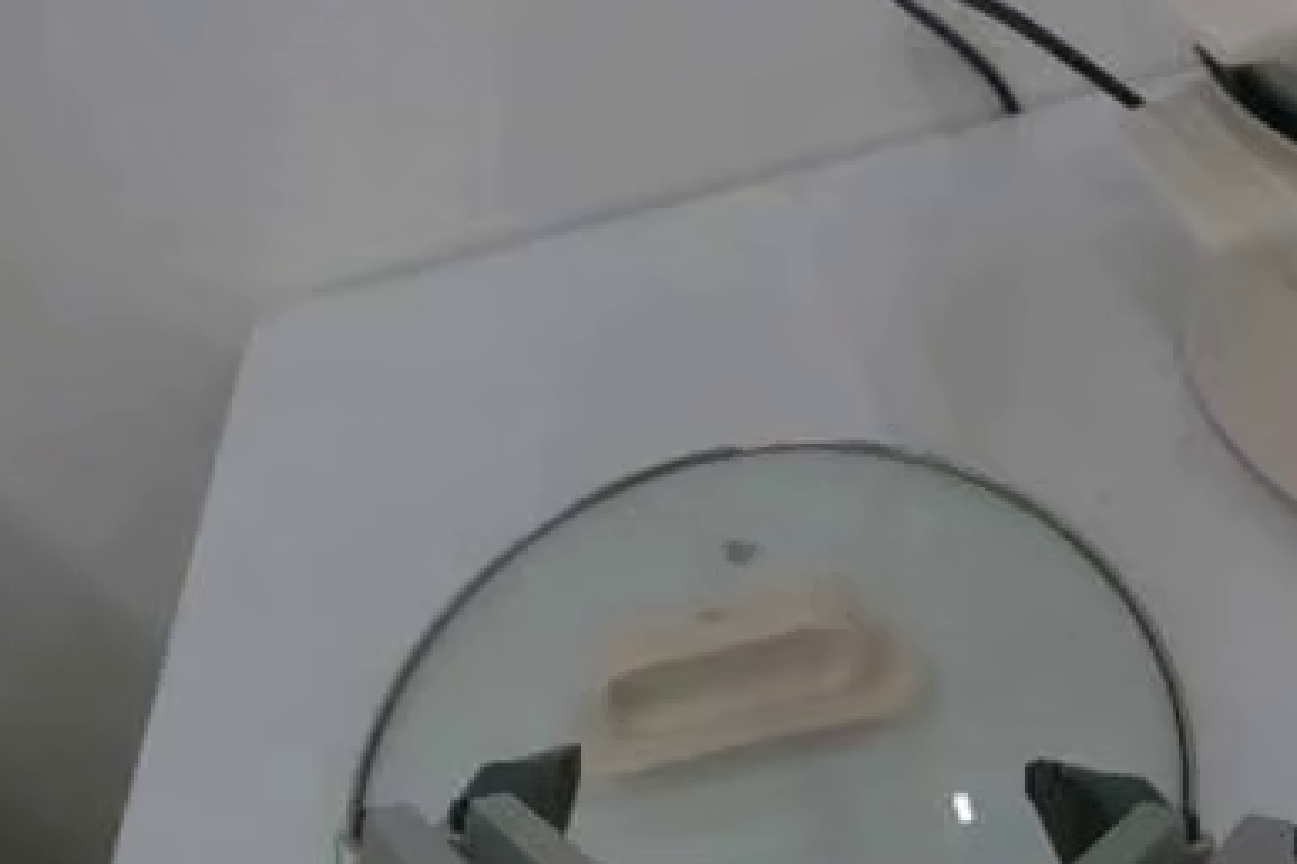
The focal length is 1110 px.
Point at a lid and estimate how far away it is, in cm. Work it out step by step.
Pixel: (925, 630)
Edges: (411, 658), (1164, 658)
Span in the image = 1164 − 411 = 753 px
Actual span ≈ 26.9 cm
Depth = focal length × actual span / span in the image = 1110 × 26.9 / 753 = 39.7 cm
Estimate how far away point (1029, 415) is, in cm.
45.8
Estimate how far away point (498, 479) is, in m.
0.490
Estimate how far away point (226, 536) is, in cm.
50.1
